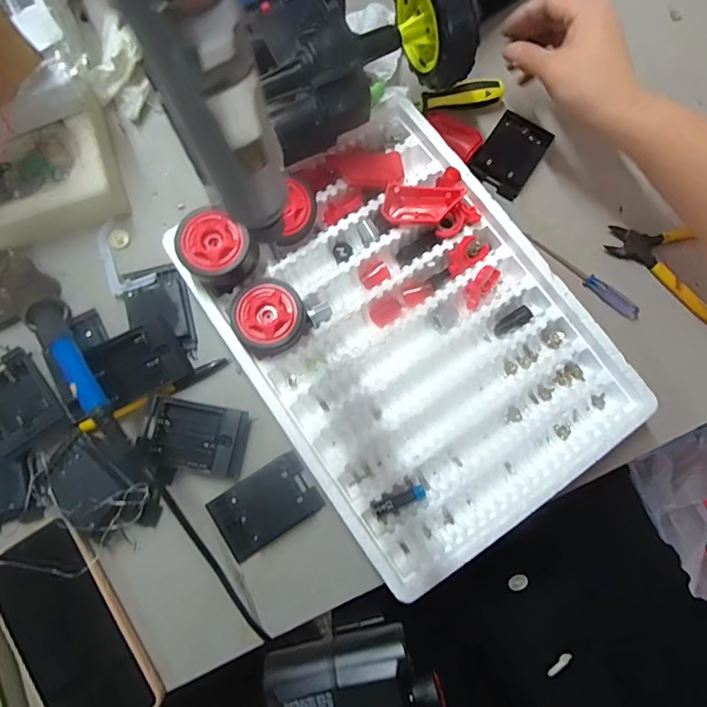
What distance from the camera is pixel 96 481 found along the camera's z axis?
354 millimetres

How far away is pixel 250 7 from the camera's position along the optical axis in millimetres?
364

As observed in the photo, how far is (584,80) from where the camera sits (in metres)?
0.358

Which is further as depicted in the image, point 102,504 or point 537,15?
point 537,15

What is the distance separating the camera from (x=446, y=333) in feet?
1.276

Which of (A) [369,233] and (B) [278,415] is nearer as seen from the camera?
(B) [278,415]

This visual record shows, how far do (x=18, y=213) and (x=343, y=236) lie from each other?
0.275m

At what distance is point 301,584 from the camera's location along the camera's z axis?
36.6 centimetres

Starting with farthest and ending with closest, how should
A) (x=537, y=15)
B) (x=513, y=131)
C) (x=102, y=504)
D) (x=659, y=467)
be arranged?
(x=659, y=467)
(x=513, y=131)
(x=537, y=15)
(x=102, y=504)

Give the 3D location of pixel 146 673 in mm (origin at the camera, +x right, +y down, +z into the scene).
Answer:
(-153, 237, 344)

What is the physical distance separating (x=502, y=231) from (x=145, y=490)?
359 mm

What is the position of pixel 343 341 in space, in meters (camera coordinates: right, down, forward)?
(-0.008, -0.011, 0.402)

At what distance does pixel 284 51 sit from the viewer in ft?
1.181

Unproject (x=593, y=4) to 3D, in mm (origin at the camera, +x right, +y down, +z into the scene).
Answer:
(180, -261, 347)

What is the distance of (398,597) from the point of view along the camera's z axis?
12.96 inches

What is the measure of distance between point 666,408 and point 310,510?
322 mm

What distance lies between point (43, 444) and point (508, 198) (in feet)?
1.506

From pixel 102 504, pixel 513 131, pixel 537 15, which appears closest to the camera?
pixel 102 504

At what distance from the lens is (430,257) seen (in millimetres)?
396

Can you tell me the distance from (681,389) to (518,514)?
0.205 m

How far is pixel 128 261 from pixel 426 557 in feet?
1.178

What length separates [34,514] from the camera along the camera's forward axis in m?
0.366
